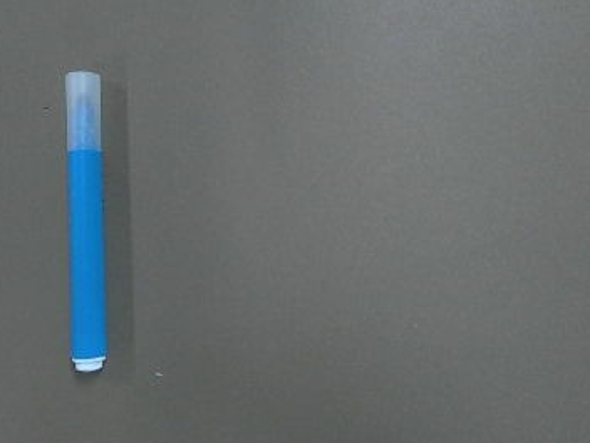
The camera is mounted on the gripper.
How far back from the lens is pixel (19, 385) in m? Answer in JSON.
=> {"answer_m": 0.35}
Depth of pixel (235, 292) from the viewer in m? Answer in JSON.
=> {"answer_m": 0.35}
Give me the range from the camera to pixel (324, 166). Report lengths in m. Answer in JSON.
=> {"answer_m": 0.35}
the camera and pixel (240, 108) more than 0.2 m apart? Answer in JSON.
=> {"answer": true}
Quick sanity check: pixel (270, 378) more than 0.27 m out from the camera? Answer in JSON.
=> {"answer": true}
How far into the scene is pixel (153, 71), counting from the camera in m? Answer in JSON.
=> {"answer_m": 0.35}
So how far away from us is pixel (138, 59) in this picture in m? Answer in JSON.
=> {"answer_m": 0.35}
